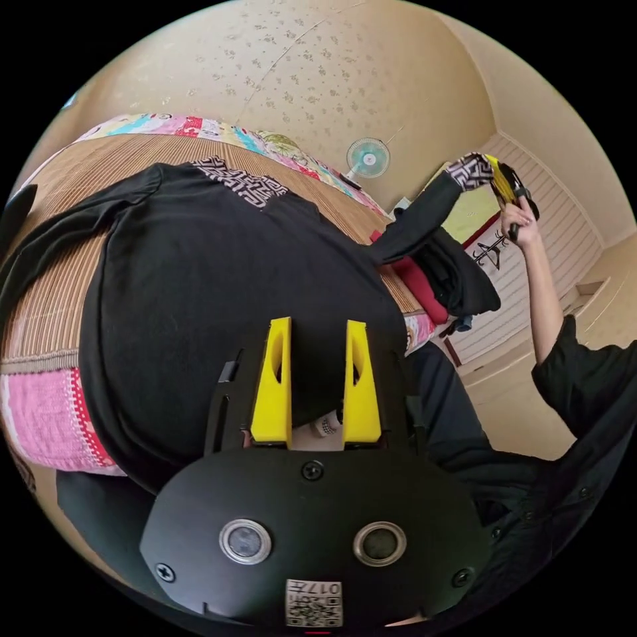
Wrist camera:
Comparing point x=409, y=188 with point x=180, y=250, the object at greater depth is point x=409, y=188.
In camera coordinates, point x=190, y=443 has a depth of 101 mm.
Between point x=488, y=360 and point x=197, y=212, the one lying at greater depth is point x=488, y=360.
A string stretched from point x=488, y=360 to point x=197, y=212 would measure 3081 mm.
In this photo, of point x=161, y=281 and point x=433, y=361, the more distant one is point x=433, y=361.
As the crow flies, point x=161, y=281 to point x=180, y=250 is 50 mm.
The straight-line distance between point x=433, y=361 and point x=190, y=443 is 541 mm.
